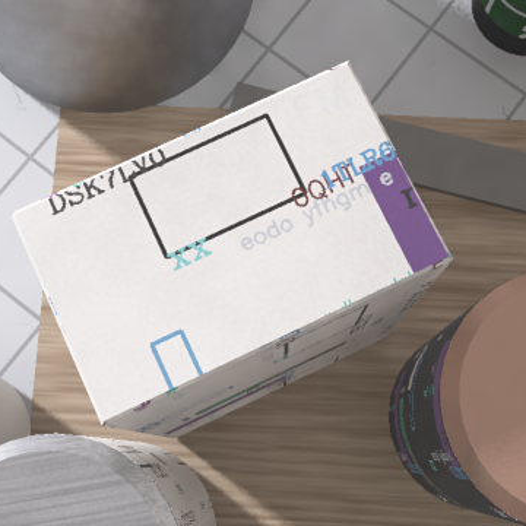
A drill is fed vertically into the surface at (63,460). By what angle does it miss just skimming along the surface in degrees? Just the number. 90
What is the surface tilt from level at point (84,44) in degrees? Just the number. 87
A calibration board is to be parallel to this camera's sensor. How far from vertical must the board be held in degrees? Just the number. 78
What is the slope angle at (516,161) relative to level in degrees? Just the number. 0
